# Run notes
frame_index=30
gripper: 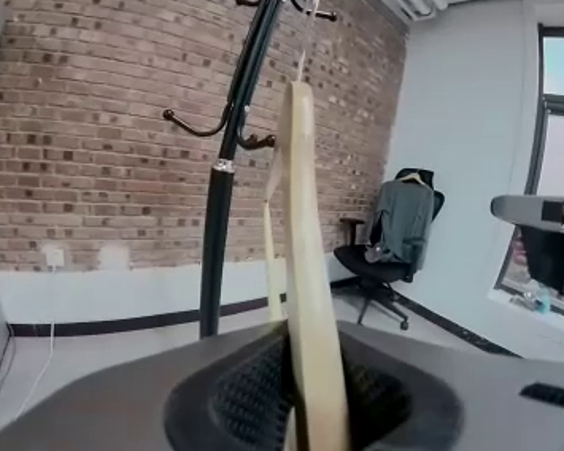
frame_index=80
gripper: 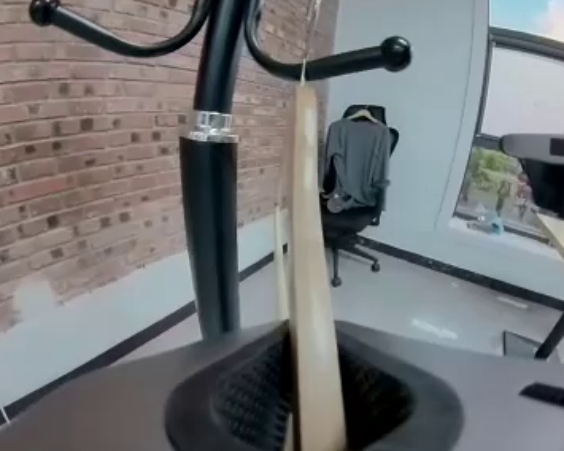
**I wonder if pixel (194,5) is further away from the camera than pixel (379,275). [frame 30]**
No.

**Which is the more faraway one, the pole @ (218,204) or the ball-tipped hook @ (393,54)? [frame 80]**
The pole is further away.

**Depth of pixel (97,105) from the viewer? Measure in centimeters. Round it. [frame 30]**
Somewhere near 83 centimetres.

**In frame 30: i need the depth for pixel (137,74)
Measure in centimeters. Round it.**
Roughly 87 centimetres.

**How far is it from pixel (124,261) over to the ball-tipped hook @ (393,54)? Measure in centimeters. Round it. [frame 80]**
Approximately 110 centimetres.

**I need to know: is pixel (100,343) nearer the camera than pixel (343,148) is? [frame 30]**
Yes.

